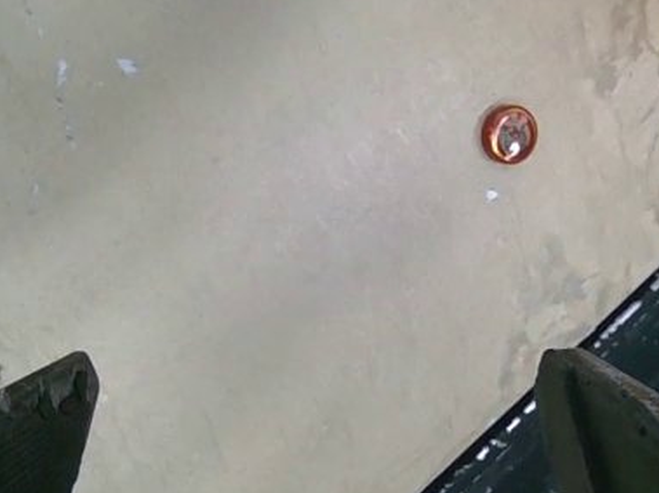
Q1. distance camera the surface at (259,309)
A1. Looks like 304 mm.

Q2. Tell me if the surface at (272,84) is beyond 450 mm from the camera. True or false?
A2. False

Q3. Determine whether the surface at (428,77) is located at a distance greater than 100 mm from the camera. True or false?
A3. True

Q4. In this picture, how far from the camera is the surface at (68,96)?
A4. About 262 mm from the camera.

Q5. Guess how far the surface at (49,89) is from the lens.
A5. Somewhere near 259 mm.

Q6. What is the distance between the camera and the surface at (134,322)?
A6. 286 mm from the camera.

